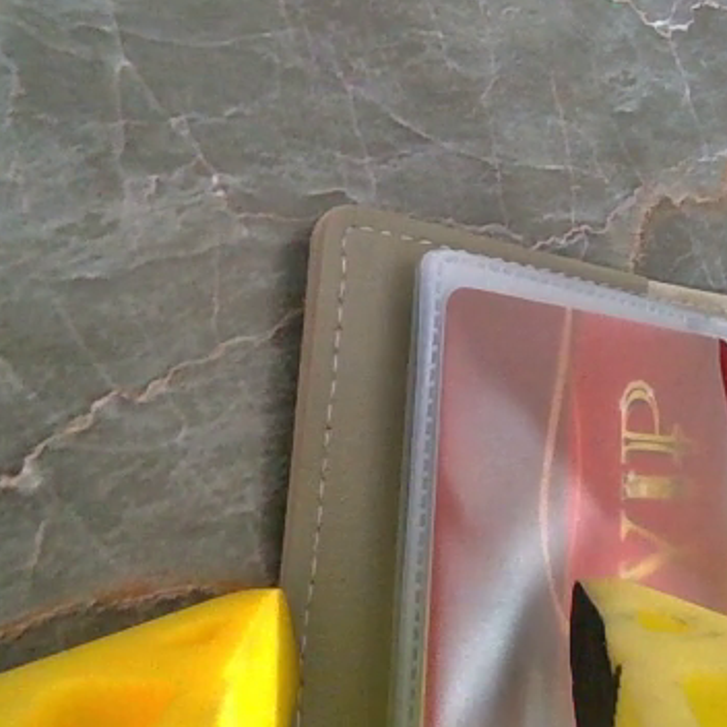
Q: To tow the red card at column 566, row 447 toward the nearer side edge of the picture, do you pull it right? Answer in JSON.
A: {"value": "yes"}
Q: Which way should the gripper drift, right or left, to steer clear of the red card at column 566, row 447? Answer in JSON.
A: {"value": "left"}
